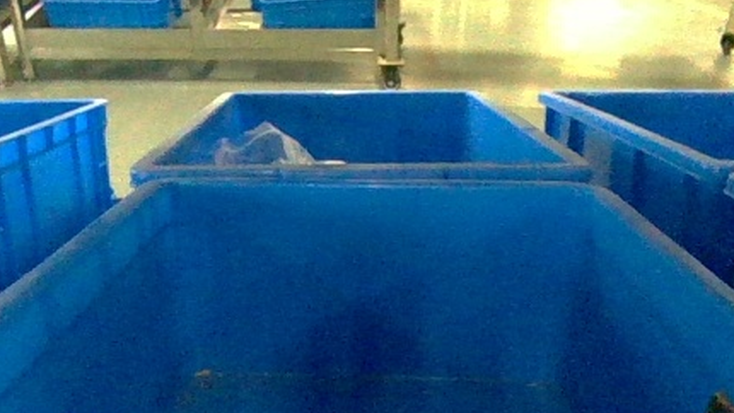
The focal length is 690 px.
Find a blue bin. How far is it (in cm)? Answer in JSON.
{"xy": [388, 133], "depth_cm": 93.1}
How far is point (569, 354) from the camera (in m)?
0.482
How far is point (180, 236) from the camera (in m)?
0.496
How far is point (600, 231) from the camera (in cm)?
43.6
